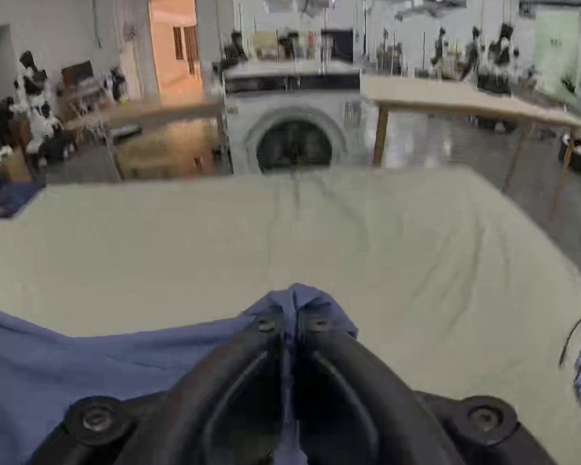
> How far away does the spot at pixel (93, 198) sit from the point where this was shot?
75.6 cm, roughly.
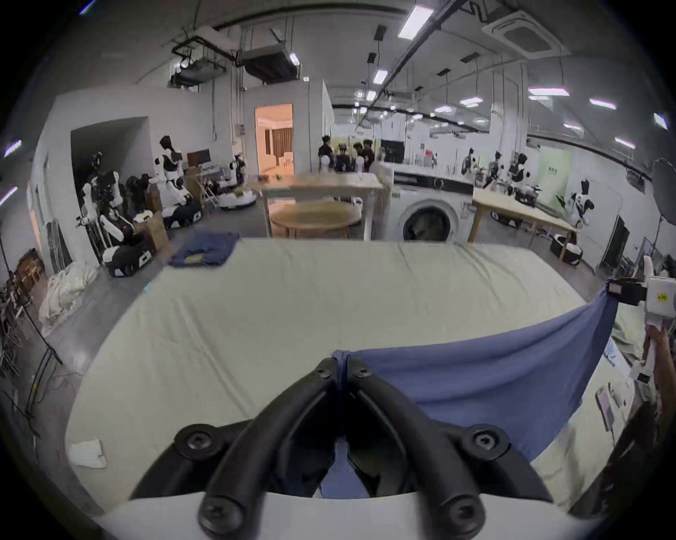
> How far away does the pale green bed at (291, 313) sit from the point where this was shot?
49.7 cm, roughly.
